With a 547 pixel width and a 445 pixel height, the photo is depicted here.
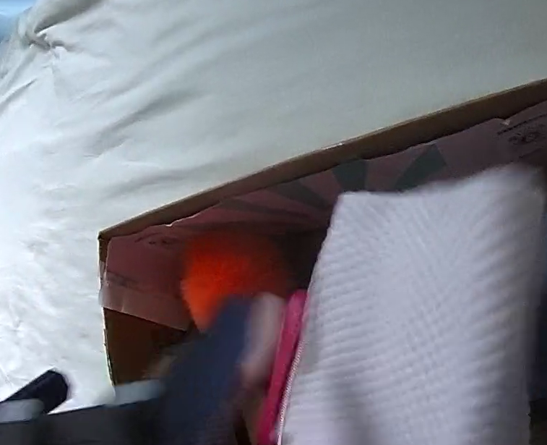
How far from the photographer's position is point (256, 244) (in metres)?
0.252

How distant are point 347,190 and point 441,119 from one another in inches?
2.57

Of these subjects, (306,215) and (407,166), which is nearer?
(407,166)

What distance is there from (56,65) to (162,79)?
0.954ft

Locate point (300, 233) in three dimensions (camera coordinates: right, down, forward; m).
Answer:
(0.017, 0.007, 0.270)

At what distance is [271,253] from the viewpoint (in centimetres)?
25.4

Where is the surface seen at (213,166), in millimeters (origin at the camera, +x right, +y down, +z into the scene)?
(-49, -43, 354)

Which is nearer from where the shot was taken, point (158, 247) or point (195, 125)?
point (158, 247)

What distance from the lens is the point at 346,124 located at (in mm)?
291

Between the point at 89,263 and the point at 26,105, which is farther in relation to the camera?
the point at 26,105

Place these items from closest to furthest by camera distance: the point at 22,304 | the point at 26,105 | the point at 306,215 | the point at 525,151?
the point at 525,151 → the point at 306,215 → the point at 22,304 → the point at 26,105

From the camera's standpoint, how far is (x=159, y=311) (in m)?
0.285

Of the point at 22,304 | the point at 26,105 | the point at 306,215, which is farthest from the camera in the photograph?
the point at 26,105

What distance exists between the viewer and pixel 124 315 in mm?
266

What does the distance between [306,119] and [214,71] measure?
115 mm

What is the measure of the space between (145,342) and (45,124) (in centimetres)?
43.1

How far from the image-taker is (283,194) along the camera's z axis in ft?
0.691

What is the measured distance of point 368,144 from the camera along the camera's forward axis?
0.170 metres

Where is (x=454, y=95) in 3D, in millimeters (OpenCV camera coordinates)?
(110, -79, 249)

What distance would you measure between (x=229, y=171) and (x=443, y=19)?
19.3 cm

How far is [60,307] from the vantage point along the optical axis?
1.554 feet

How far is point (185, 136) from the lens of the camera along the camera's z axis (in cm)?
38.0

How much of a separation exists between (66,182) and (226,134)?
0.262 m
